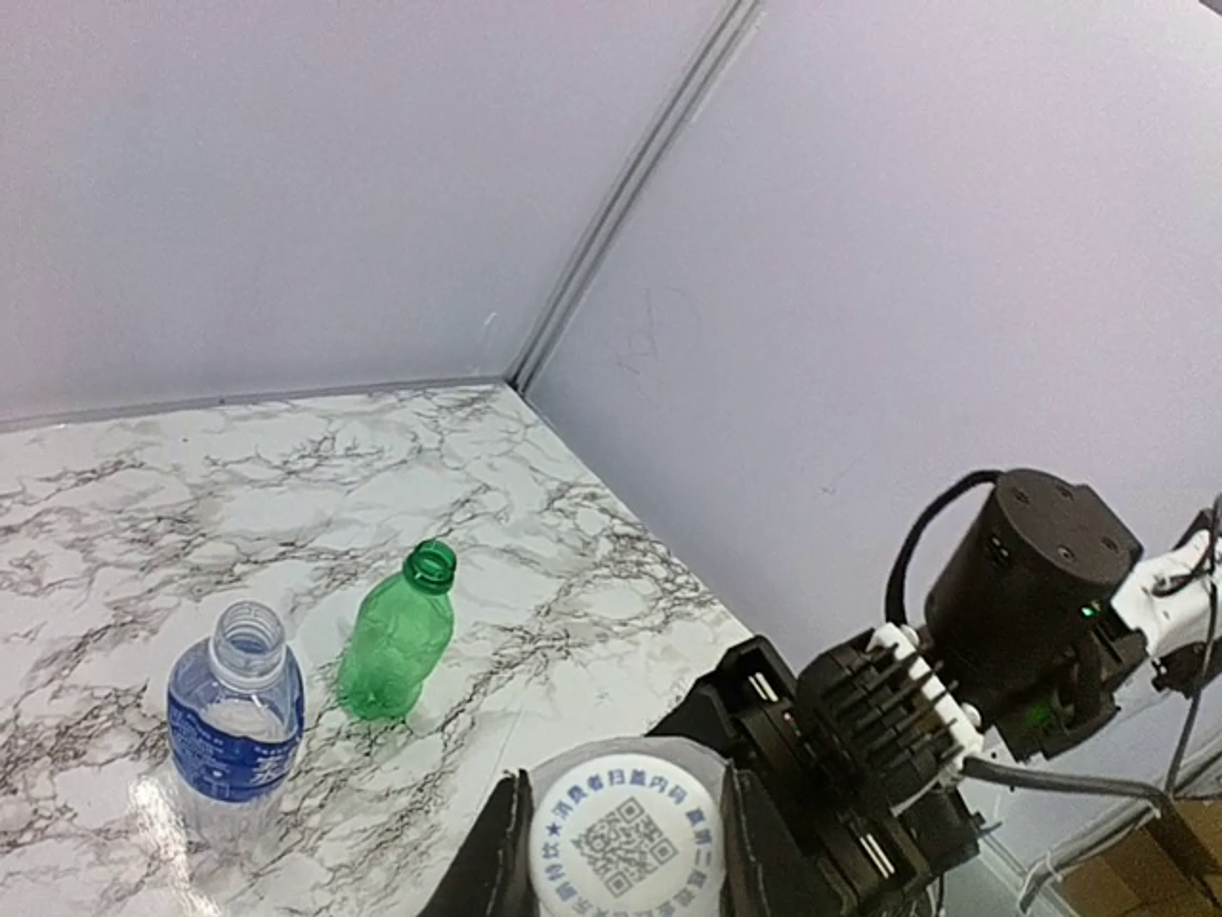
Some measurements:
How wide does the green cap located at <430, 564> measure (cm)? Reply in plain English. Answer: The green cap located at <430, 564>: about 2.9 cm.
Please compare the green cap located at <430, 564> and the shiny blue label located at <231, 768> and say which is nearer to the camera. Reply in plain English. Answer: the shiny blue label
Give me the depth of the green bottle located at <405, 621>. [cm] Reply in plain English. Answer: Close to 36.3 cm.
